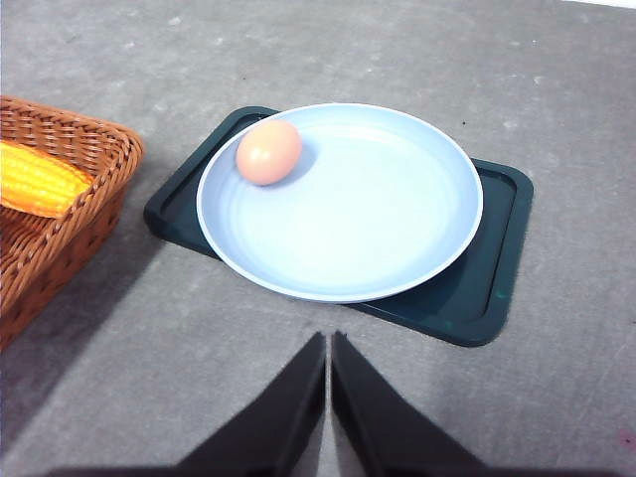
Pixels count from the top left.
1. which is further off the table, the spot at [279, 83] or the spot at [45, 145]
The spot at [45, 145].
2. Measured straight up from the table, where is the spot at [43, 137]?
5 cm.
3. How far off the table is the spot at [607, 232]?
0 cm.
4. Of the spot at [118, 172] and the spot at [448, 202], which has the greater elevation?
The spot at [118, 172].
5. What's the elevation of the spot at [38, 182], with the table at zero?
5 cm.
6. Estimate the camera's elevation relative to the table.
25 cm.
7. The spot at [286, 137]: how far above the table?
4 cm.
